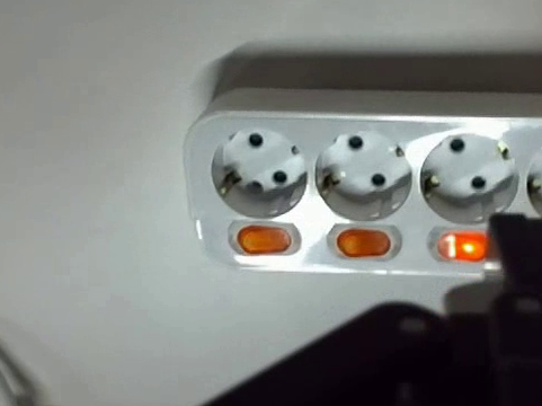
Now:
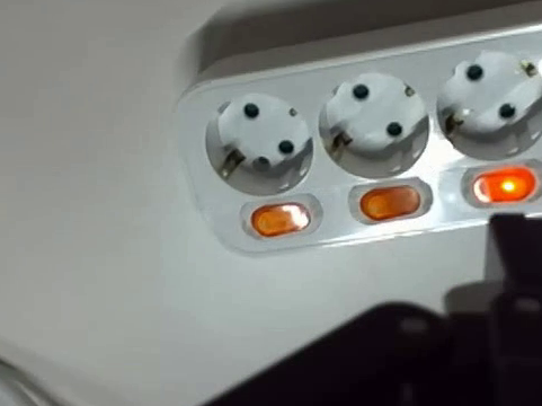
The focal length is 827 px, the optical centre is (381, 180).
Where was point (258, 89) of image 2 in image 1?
[268, 125]
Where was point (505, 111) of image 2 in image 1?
[476, 182]
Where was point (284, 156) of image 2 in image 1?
[276, 184]
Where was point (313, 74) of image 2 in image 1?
[320, 123]
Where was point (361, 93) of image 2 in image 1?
[355, 143]
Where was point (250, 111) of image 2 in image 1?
[255, 140]
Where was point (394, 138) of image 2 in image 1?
[377, 187]
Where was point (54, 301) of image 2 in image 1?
[34, 273]
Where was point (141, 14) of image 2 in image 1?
[172, 35]
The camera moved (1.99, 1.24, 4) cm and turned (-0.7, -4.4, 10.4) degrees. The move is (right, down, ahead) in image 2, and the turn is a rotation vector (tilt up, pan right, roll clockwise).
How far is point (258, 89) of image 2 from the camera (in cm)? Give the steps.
Same point in image 1: (268, 125)
Lens distortion: small
Without the rotation = (268, 125) rotated by (0.7, 4.4, -10.4) degrees = (323, 131)
Shift in x = 323 - 258 = 65 px
Pixels from centre = 323 - 381 = -58 px
Depth = (focal length * move right - pixels from centre * move ahead) / shift = (827 * 1.99 - (-58) * 4) / 65 = (1645.73 - (-232)) / 65 = 1877.73 / 65 = 28.9 cm
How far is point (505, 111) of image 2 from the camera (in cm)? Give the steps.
Same point in image 1: (476, 182)
Lens distortion: small
Without the rotation = (476, 182) rotated by (0.7, 4.4, -10.4) degrees = (539, 149)
Shift in y = 149 - 111 = 38 px
Pixels from centre = 149 - 180 = -31 px
Depth = (focal length * move down - pixels from centre * move ahead) / shift = (827 * 1.24 - (-31) * 4) / 38 = (1025.48 - (-124)) / 38 = 1149.48 / 38 = 30.2 cm
